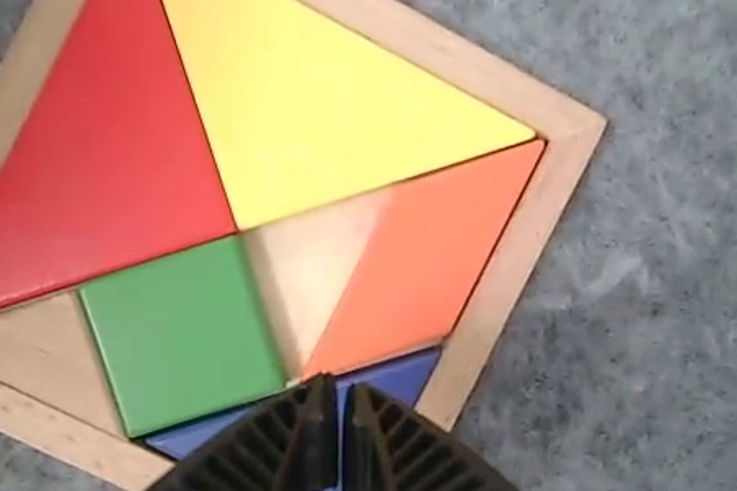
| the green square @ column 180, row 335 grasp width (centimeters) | 3.6 |
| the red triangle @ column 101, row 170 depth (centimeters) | 16.6 |
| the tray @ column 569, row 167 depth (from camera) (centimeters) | 17.2 |
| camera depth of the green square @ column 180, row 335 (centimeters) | 16.7 |
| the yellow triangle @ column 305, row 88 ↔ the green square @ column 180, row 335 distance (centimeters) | 6.2 |
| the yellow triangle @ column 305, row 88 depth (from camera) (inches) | 6.5 |
